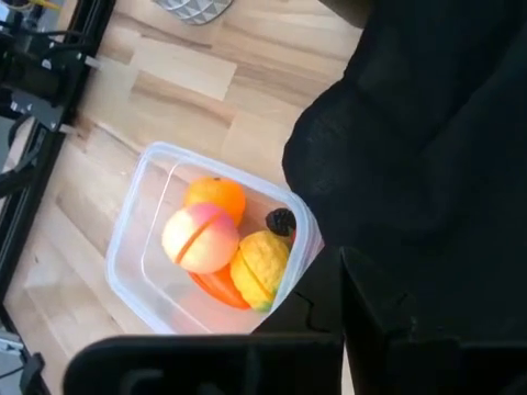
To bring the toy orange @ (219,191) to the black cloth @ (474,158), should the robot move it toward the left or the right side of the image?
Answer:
Right.
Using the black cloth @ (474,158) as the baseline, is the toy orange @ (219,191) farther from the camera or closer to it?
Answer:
Farther.
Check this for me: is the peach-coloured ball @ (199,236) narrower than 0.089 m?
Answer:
Yes.
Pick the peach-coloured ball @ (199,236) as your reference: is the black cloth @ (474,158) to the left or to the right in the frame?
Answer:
Right.
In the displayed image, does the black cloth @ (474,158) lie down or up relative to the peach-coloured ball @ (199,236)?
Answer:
Up.
